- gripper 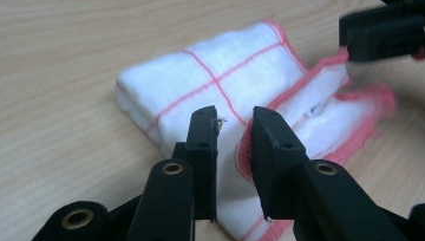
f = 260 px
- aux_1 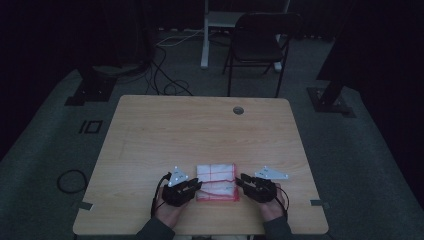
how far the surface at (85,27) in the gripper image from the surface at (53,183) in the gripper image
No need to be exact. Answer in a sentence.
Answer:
That's roughly 5in.
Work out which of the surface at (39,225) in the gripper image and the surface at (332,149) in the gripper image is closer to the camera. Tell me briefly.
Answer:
The surface at (39,225) in the gripper image, it seems.
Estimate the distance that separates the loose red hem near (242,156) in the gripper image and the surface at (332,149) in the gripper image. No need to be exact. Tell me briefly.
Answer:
Somewhere around 3in.
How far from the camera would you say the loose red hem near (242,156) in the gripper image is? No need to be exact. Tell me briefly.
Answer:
Roughly 4in from the viewpoint.
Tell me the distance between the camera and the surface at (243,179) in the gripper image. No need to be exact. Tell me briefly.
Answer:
Estimated at 5in.
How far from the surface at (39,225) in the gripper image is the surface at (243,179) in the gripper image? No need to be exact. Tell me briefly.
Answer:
Somewhere around 4in.
